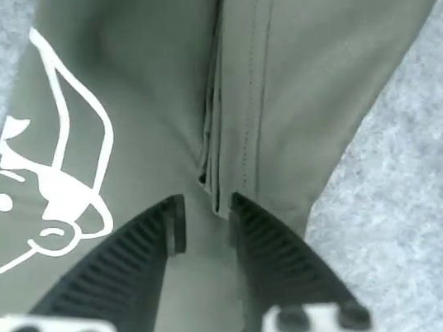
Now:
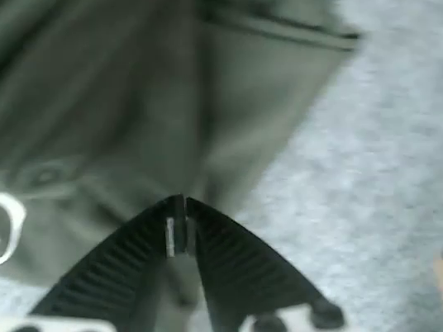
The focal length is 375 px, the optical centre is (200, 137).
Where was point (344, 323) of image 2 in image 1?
on the gripper
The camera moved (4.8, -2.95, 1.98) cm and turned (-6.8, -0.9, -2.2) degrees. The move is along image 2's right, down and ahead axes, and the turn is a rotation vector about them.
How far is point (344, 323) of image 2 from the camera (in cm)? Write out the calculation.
In image 1: it moves with the camera, so can't triangulate
Depth: about 7.6 cm
